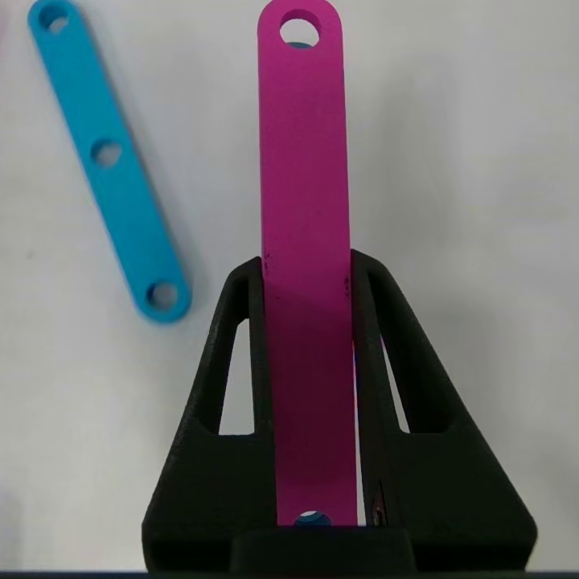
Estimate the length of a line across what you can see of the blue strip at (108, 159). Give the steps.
True size ≈ 1.8 cm
Edge pixels: (83, 169), (135, 149)
Size in pixels = √((135 − 83)² + (169 − 149)²) = 56 px
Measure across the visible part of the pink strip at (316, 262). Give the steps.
True size ≈ 2.1 cm
Edge pixels: (264, 264), (350, 261)
Size in pixels = √((350 − 264)² + (264 − 261)²) = 86 px
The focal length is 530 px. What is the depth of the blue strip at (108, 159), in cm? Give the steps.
Depth = focal length × true size / size in pixels = 530 × 1.8 / 56 = 17.0 cm
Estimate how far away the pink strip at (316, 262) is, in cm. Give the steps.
Depth = focal length × true size / size in pixels = 530 × 2.1 / 86 = 12.9 cm
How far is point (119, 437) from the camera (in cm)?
16.6
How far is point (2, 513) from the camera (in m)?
0.163
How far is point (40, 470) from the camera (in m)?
0.165
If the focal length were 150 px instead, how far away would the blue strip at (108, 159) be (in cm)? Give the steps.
Depth = focal length × true size / size in pixels = 150 × 1.8 / 56 = 4.8 cm
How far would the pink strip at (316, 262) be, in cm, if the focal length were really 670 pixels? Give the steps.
Depth = focal length × true size / size in pixels = 670 × 2.1 / 86 = 16.4 cm
